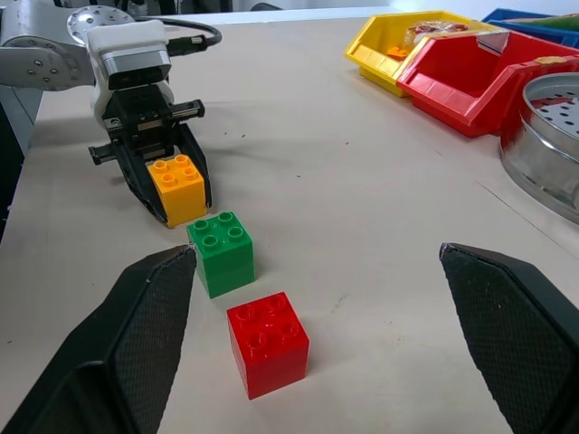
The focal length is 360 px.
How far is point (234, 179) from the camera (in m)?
0.31
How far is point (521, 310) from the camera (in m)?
0.07
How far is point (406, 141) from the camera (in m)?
0.38
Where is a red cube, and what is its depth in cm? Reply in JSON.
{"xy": [268, 342], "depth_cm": 16.1}
